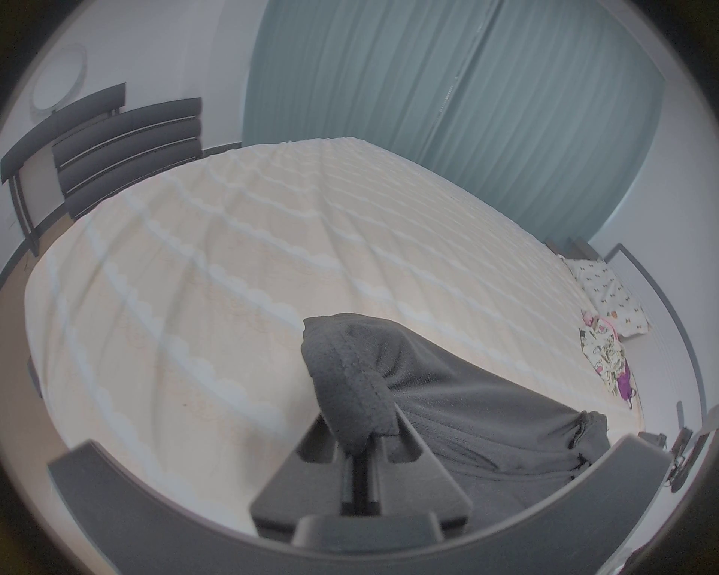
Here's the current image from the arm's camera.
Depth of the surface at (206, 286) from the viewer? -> Approx. 150 millimeters
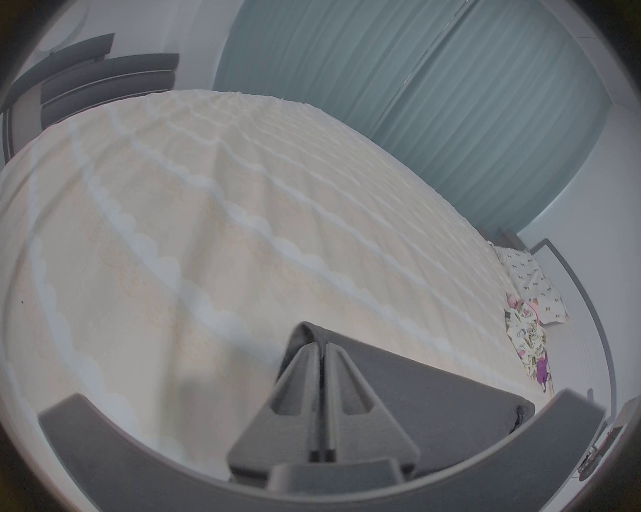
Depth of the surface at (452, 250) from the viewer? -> Approx. 371 millimeters
